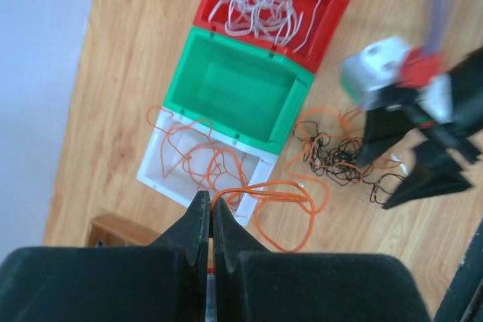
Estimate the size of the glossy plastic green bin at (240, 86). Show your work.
Actual size ≈ 18.3 cm
Edge pixels: (177, 65), (297, 113)
Apparent size = √((297 − 177)² + (113 − 65)²) = 129 px
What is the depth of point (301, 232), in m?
0.449
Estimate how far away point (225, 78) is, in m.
0.471
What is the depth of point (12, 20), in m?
0.445
